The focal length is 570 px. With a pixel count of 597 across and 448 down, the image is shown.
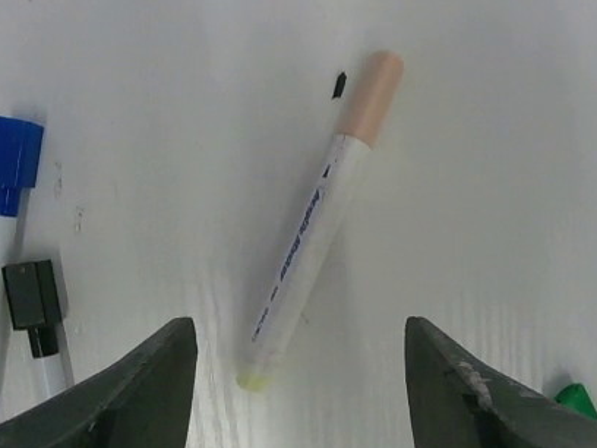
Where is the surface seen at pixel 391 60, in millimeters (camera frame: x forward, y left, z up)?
(195, -31, 55)

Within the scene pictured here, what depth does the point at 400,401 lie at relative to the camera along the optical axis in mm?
198

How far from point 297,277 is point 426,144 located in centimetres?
6.4

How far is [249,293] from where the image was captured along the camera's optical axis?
20.0 centimetres

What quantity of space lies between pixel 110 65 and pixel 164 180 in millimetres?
44

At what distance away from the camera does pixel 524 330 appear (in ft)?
0.645

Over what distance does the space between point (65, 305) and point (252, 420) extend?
0.256 ft

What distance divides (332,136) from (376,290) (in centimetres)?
5.5

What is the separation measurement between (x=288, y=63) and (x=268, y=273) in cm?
7.3

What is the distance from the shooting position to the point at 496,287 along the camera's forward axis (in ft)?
0.646

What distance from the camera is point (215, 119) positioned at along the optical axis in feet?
0.659

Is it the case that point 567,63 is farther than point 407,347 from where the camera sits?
Yes

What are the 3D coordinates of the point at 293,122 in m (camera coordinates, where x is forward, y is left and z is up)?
(0.200, 0.002, 0.035)

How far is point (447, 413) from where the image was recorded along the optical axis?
100mm

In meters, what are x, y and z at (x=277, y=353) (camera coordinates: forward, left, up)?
(0.194, 0.007, -0.045)

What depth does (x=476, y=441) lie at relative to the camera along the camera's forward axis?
0.272 ft

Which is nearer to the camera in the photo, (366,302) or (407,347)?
(407,347)

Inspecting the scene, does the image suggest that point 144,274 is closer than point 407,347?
No

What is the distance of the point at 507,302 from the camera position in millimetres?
197

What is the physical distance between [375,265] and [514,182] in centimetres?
5.6

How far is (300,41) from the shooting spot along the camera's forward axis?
0.200 metres
